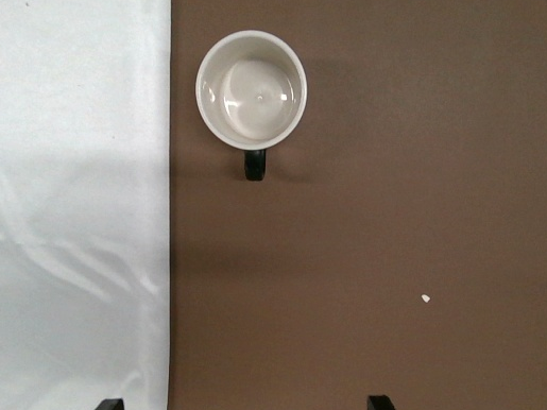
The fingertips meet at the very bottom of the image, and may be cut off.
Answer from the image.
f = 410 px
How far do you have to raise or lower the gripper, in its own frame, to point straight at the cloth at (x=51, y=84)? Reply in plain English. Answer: 20.6 centimetres up.
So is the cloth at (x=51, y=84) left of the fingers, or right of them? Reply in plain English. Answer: The answer is left.
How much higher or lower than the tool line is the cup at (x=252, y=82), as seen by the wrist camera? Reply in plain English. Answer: Approximately 20.4 centimetres up.
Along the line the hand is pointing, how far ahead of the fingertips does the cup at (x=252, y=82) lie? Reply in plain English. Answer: 28.3 centimetres forward.
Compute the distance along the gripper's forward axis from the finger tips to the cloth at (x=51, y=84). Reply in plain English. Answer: Roughly 29.6 centimetres ahead of the tips.
